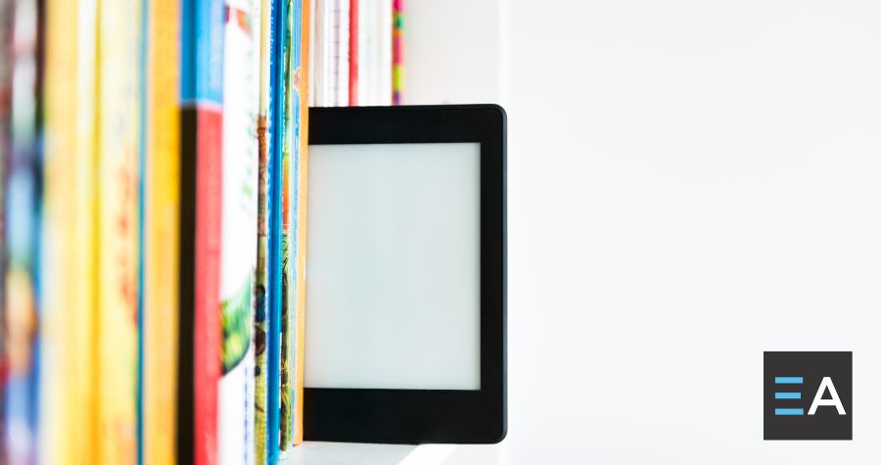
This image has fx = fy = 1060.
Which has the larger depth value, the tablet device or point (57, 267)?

the tablet device

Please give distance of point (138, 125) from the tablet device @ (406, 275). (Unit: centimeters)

19.6 cm

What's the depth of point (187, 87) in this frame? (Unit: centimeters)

36.9 cm

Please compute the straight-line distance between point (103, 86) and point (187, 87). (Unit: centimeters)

2.9 cm

